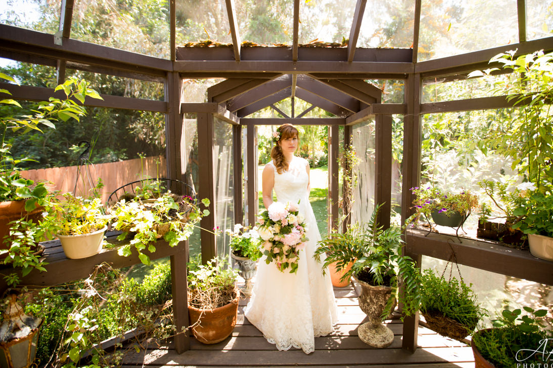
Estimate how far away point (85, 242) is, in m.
1.765
